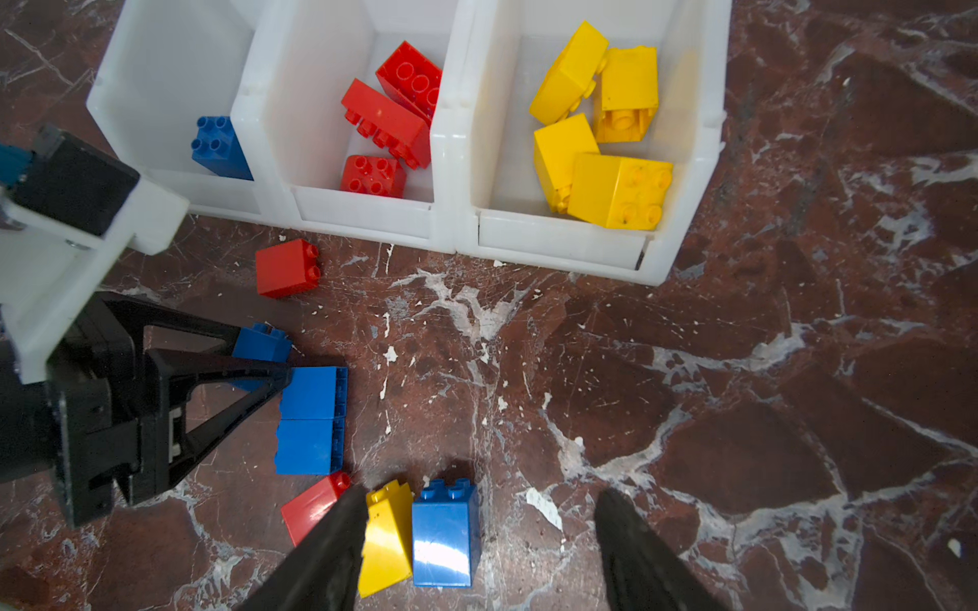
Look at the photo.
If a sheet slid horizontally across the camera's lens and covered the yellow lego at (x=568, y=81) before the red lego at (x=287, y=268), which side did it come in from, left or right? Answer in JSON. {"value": "right"}
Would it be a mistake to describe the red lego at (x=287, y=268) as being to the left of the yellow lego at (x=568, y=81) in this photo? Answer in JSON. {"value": "no"}
